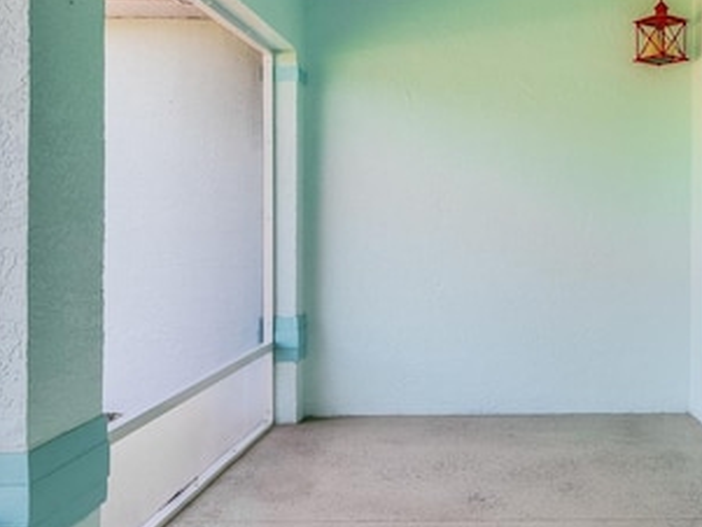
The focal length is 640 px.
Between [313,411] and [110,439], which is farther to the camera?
[313,411]

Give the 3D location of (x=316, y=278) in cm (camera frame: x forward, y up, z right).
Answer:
(466, -10, -20)

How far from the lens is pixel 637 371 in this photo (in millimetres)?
4184

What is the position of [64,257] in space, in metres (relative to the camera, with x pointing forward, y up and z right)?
(2.21, 0.02, -0.83)

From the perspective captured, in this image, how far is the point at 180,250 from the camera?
166 inches

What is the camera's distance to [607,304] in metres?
4.21

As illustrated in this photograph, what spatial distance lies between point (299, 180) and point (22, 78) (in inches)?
99.4

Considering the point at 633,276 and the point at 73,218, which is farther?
the point at 633,276

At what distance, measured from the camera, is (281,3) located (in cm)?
407

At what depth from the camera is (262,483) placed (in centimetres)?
355

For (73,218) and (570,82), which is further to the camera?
(570,82)

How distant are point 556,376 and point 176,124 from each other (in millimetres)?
2940

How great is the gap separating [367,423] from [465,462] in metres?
1.00

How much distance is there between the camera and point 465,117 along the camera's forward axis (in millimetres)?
4358

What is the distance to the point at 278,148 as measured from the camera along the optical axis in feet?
14.5

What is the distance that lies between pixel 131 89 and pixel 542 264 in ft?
9.03

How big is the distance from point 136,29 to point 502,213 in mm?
2535

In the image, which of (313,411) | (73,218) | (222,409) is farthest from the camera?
(313,411)

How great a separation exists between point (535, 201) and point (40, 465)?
3.21 m

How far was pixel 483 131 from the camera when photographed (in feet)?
14.2

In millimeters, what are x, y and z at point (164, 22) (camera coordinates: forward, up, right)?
(4250, 1482, -1079)

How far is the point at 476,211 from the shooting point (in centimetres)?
438

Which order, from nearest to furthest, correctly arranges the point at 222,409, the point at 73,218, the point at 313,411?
the point at 73,218
the point at 222,409
the point at 313,411
